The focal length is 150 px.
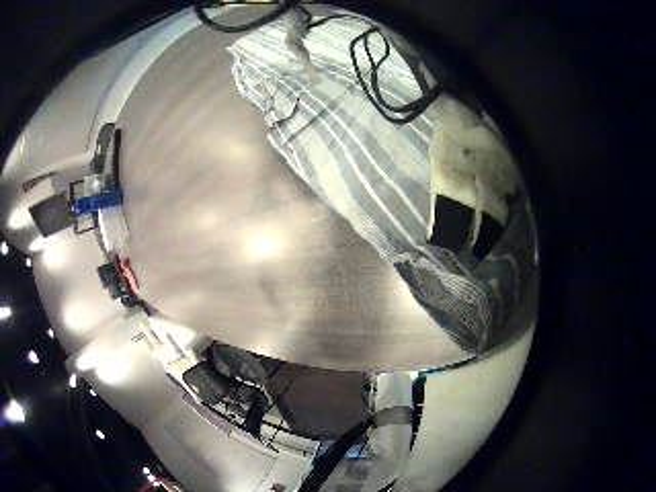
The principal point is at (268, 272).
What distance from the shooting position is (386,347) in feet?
0.625

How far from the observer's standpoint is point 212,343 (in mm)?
1313

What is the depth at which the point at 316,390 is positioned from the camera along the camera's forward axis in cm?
163.7

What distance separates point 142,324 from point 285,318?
3.296 meters

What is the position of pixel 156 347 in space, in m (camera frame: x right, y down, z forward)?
(-2.014, 1.369, 2.250)

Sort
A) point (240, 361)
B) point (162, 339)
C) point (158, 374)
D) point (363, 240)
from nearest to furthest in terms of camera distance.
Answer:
point (363, 240) → point (240, 361) → point (162, 339) → point (158, 374)

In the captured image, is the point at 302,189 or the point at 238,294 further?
the point at 238,294

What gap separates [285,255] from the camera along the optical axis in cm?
22.0

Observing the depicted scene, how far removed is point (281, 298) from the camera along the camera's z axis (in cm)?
25.3

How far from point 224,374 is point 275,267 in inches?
57.08

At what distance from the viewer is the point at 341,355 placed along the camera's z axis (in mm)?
239

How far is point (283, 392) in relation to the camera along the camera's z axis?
1.589 meters

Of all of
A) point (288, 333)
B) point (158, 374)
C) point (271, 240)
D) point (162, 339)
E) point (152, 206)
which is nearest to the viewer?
point (271, 240)

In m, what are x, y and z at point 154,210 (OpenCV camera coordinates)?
(-0.315, -0.177, 0.352)

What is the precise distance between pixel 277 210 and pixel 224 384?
1.539m

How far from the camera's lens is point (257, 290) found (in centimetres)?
27.3

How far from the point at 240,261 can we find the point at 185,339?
63.10 inches

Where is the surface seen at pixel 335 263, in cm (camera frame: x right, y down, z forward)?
(8.9, -1.2, 19.0)

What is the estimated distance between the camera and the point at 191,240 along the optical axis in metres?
0.314

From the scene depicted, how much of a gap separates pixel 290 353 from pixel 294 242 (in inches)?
9.13

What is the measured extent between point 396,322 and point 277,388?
99.71 inches

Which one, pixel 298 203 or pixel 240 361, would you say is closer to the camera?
pixel 298 203

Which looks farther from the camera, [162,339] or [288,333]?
[162,339]
